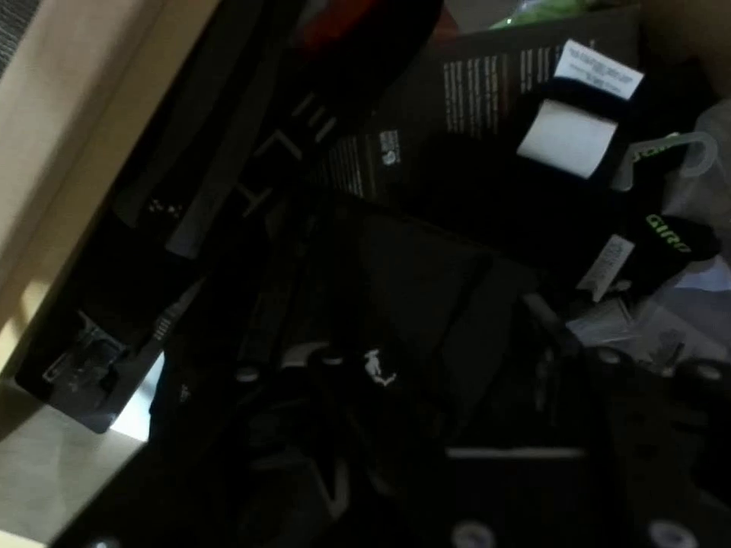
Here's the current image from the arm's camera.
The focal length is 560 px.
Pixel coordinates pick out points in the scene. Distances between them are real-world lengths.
Straight-line distance, the spot at pixel (x=655, y=138) to the spot at pixel (x=39, y=470): 0.304m.
The vector from the spot at pixel (x=652, y=230) to the printed dark box at (x=479, y=84) has a length of 0.119m.
From the spot at pixel (x=33, y=330) to the spot at pixel (x=603, y=142) it is 0.232m.
The printed dark box at (x=479, y=84) appears at a camera distance of 0.223m.
In the comparison between the spot at pixel (x=652, y=230) and the spot at pixel (x=603, y=142), the closer to the camera is the spot at pixel (x=603, y=142).
The spot at pixel (x=614, y=64) appears at a camera distance of 0.219m.
